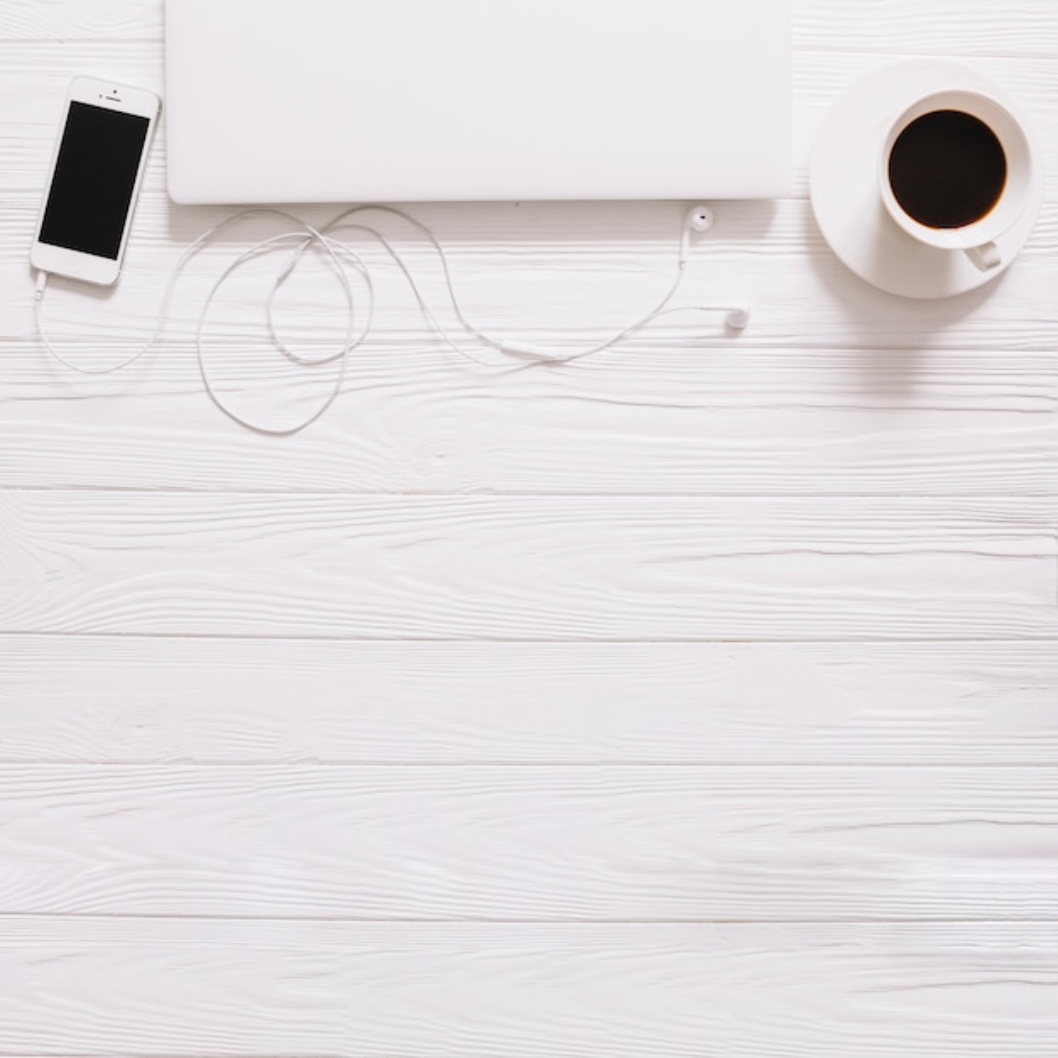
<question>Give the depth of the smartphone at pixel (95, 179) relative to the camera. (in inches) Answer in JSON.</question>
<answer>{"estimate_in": 40.8}</answer>
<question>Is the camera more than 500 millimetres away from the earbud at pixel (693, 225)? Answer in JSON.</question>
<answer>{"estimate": true}</answer>
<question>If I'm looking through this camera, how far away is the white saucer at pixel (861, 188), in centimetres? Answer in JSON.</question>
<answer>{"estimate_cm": 102.4}</answer>
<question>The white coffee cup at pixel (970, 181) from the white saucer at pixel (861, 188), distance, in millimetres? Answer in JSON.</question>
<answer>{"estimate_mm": 68}</answer>
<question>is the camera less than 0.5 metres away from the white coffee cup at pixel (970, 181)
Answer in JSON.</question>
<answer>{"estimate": false}</answer>
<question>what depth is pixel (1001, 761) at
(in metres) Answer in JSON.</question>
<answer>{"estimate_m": 1.048}</answer>
